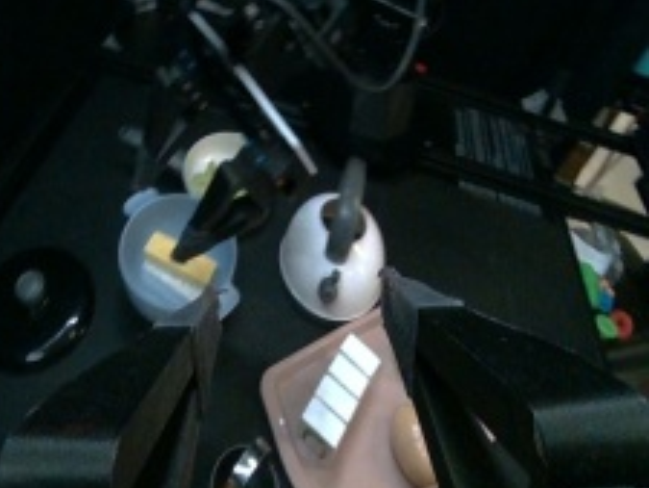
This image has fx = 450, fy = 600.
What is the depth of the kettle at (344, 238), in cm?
50.5
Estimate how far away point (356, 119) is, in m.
0.642
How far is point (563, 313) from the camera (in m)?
0.569
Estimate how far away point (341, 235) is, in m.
0.455
